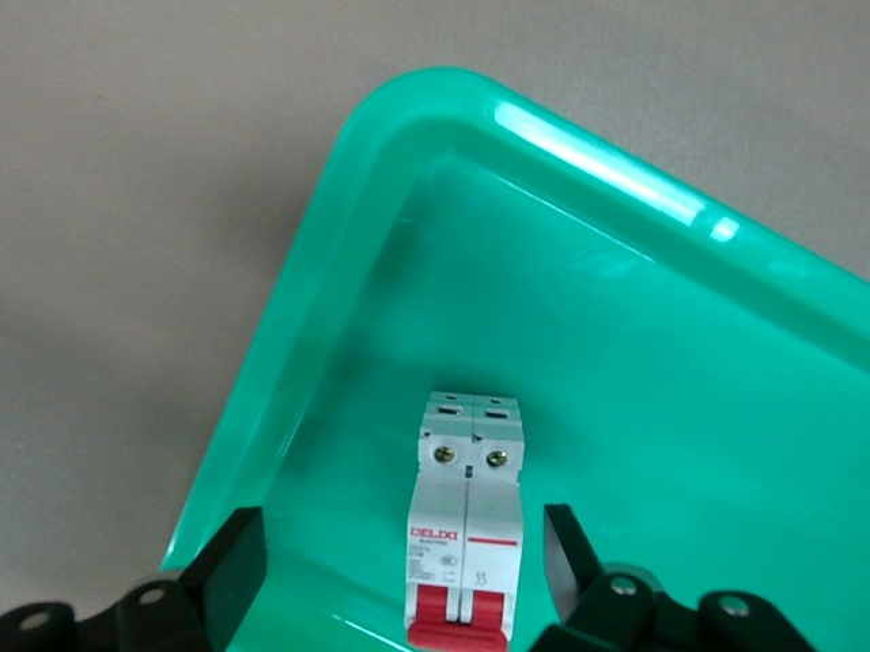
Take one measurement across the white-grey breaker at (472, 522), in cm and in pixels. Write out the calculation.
Real span: about 3.5 cm
Opposite edges: (407, 520), (522, 524)
Apparent span = sqrt((522 - 407)^2 + (524 - 520)^2) = 115 px
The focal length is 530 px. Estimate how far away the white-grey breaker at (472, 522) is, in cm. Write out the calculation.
Distance = focal length * real span / apparent span = 530 * 3.5 / 115 = 16.1 cm
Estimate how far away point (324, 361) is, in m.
0.21
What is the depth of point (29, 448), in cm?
24.2
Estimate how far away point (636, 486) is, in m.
0.22
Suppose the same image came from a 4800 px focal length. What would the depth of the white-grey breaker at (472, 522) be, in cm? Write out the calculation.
Distance = focal length * real span / apparent span = 4800 * 3.5 / 115 = 146.1 cm
